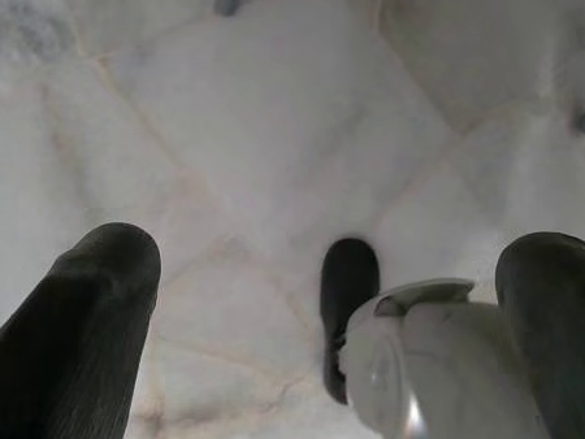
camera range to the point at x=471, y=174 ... 57 cm
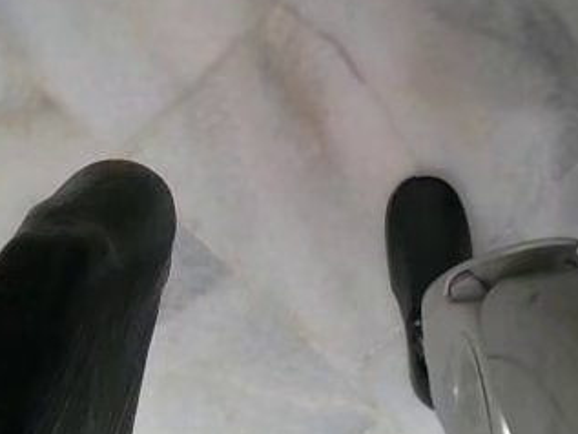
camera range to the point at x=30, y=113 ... 59 cm
